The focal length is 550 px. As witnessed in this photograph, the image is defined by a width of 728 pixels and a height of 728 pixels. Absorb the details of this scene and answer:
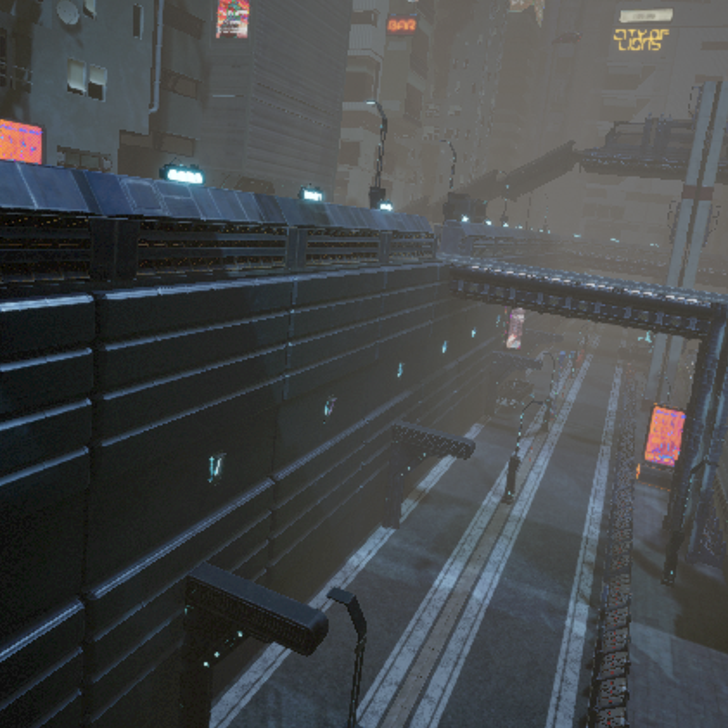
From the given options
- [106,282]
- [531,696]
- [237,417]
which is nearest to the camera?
[106,282]

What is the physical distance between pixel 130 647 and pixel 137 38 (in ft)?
75.1

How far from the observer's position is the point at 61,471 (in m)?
10.6

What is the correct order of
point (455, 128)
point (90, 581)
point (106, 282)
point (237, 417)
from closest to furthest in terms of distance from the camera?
point (106, 282), point (90, 581), point (237, 417), point (455, 128)

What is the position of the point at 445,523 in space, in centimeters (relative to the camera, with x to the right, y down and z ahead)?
(398, 735, 2692)

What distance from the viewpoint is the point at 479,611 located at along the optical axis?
21293 millimetres

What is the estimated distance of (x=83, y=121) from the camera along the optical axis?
22.4 m

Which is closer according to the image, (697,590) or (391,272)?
(391,272)

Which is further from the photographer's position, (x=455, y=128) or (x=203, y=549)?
(x=455, y=128)

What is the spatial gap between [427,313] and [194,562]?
15.1 meters

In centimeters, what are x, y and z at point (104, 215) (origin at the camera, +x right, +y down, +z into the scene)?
(-487, -289, 1081)

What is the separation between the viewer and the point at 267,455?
1675 centimetres

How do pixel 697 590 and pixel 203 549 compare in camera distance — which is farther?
pixel 697 590

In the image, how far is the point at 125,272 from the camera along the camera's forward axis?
36.5 feet

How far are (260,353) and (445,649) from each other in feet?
39.6

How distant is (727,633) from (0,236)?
25773mm

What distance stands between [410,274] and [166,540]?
535 inches

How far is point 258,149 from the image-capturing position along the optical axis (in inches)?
1159

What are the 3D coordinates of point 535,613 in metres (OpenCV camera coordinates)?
(6.53, 9.19, 21.38)

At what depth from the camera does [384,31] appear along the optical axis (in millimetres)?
54345

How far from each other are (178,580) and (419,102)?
57886mm

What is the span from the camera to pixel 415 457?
24898 mm

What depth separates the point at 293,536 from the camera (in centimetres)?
1883
